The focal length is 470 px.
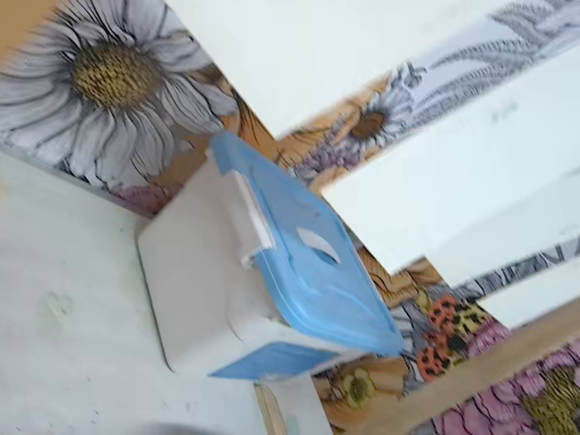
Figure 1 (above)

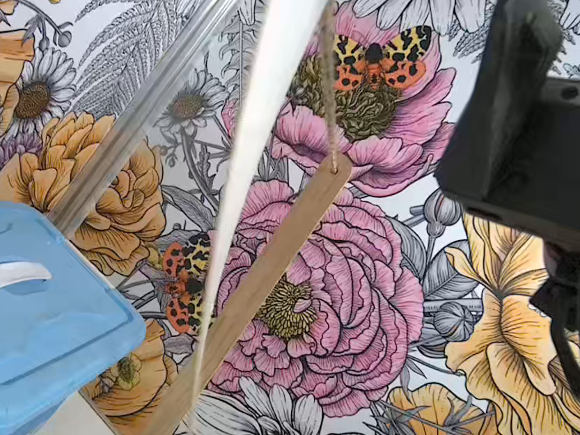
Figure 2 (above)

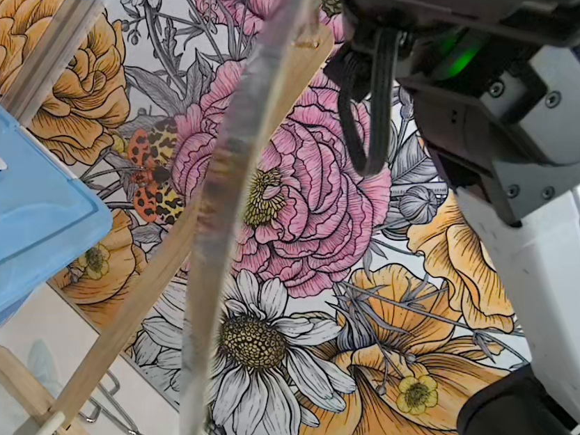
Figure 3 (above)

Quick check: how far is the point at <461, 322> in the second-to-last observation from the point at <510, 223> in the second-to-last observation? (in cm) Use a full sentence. Going straight from the point at <461, 322> in the second-to-last observation to the point at <510, 223> in the second-to-last observation covers 55.5 cm.
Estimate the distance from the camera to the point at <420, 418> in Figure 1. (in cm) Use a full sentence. Measured from the camera, the point at <420, 418> in Figure 1 is 54.6 cm away.
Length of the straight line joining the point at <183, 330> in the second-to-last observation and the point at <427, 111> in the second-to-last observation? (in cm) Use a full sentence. Going straight from the point at <183, 330> in the second-to-last observation to the point at <427, 111> in the second-to-last observation covers 49.0 cm.
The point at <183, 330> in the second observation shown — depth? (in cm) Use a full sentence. The z-distance from the camera to the point at <183, 330> in the second observation shown is 75.3 cm.
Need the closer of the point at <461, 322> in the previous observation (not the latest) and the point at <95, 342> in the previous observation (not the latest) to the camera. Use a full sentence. Between the point at <461, 322> in the previous observation (not the latest) and the point at <95, 342> in the previous observation (not the latest), the one closer to the camera is the point at <95, 342> in the previous observation (not the latest).
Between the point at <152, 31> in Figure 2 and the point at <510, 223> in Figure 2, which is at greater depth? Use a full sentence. Out of the point at <152, 31> in Figure 2 and the point at <510, 223> in Figure 2, the one further from the camera is the point at <152, 31> in Figure 2.
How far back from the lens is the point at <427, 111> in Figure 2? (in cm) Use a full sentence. The z-distance from the camera to the point at <427, 111> in Figure 2 is 75.1 cm.
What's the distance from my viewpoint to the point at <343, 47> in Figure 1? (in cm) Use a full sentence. The photo places the point at <343, 47> in Figure 1 at a depth of 14.6 cm.
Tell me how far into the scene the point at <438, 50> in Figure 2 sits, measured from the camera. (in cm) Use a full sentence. The point at <438, 50> in Figure 2 has a depth from the camera of 75.5 cm.
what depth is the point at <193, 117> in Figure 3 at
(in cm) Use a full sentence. The point at <193, 117> in Figure 3 is at a depth of 71.1 cm.
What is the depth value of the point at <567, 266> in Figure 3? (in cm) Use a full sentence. The point at <567, 266> in Figure 3 lies at roughly 27.9 cm from the camera.
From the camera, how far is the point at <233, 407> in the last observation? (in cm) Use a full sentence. The point at <233, 407> in the last observation has a depth from the camera of 77.6 cm.
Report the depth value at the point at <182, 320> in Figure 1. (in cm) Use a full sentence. The z-distance from the camera to the point at <182, 320> in Figure 1 is 51.6 cm.
